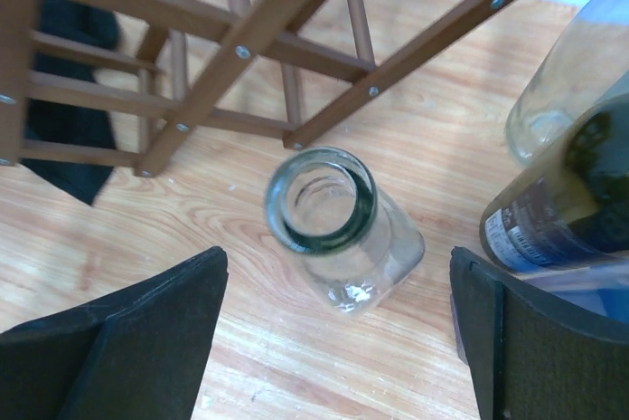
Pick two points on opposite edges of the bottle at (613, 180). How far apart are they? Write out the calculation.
Physical size ≈ 6.9 cm
Opposite edges: (601, 103), (627, 258)
Size in the image = √((627 - 601)² + (258 - 103)²) = 157 px
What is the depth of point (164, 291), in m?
0.099
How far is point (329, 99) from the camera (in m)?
0.393
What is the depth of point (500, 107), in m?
0.377
